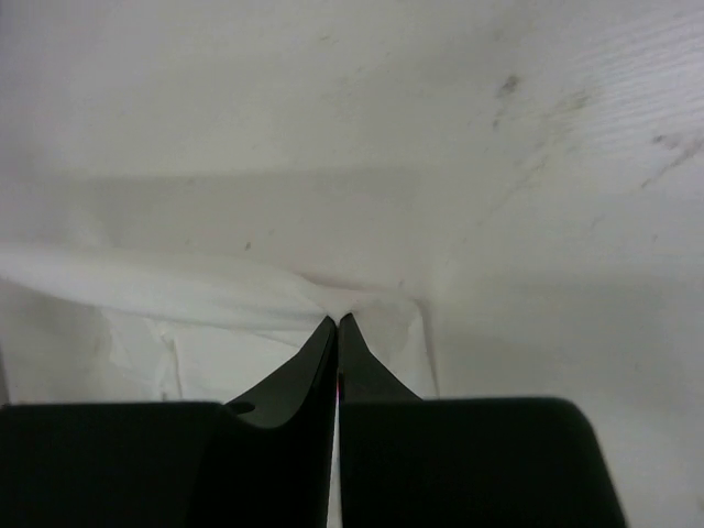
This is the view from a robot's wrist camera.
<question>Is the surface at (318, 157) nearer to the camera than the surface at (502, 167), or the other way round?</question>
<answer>Of the surface at (502, 167) and the surface at (318, 157), the camera is closer to the surface at (502, 167).</answer>
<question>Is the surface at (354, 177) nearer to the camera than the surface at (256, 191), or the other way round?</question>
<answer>Of the surface at (256, 191) and the surface at (354, 177), the camera is closer to the surface at (354, 177).</answer>
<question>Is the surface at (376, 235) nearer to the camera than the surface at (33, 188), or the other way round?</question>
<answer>Of the surface at (33, 188) and the surface at (376, 235), the camera is closer to the surface at (376, 235).</answer>
